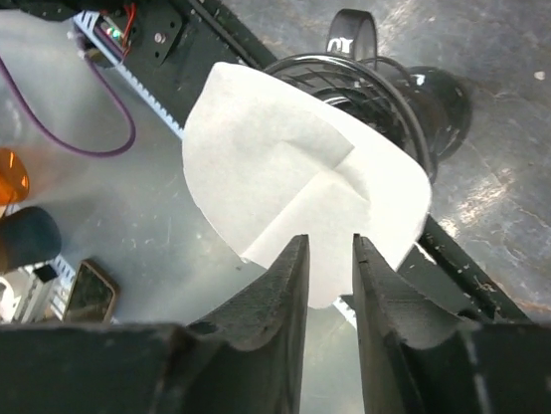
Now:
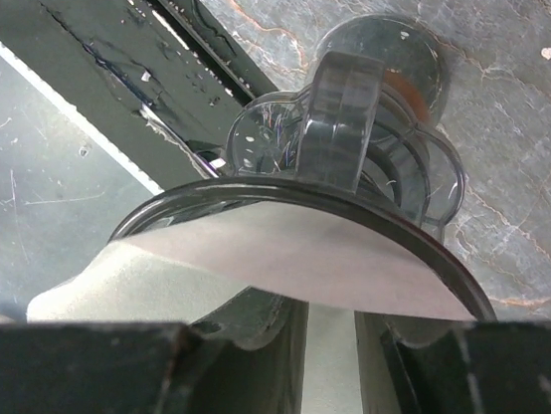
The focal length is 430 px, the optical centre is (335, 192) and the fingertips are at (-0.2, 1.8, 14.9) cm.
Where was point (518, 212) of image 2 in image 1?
out of view
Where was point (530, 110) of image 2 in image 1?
[539, 122]
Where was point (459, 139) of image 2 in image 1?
[487, 153]
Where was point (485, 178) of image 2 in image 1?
[516, 184]
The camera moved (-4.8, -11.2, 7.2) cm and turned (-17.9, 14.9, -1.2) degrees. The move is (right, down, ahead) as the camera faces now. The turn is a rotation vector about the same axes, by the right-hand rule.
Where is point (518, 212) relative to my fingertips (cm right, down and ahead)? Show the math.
Same point in image 1: out of view, so can't triangulate
Depth by eye ≈ 31.4 cm
Right of the camera = (x - centre x) × depth / focal length = (518 - 335) × 31.4 / 430 = 13.4 cm
Down from the camera = (y - centre y) × depth / focal length = (212 - 192) × 31.4 / 430 = 1.5 cm
From the fingertips = (right, down, depth) - fingertips = (13.4, 1.5, 31.4) - (-0.2, 1.8, 14.9) = (13.6, -0.3, 16.5) cm
Is that point where the fingertips would close? no
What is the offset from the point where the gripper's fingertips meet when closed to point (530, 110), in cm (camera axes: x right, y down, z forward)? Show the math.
Same point in image 1: (539, 122)
Lens distortion: small
Without the rotation = (539, 122) rotated by (17.9, -14.9, 1.2) degrees = (430, -12)
Shift in y = -12 - 110 = -122 px
Pixels from centre = -12 - 192 = -204 px
Depth = (focal length × move down - pixels from centre × move ahead) / shift = (430 × (-11.2) - (-204) × 7.2) / (-122) = (-4816 - (-1468.8)) / (-122) = -3347.2 / (-122) = 27.4 cm
Right of the camera = (x - centre x) × depth / focal length = (530 - 335) × 27.4 / 430 = 12.4 cm
Down from the camera = (y - centre y) × depth / focal length = (110 - 192) × 27.4 / 430 = -5.2 cm
From the fingertips = (right, down, depth) - fingertips = (12.4, -5.2, 27.4) - (-0.2, 1.8, 14.9) = (12.6, -7.0, 12.5) cm
Is that point where the fingertips would close? no
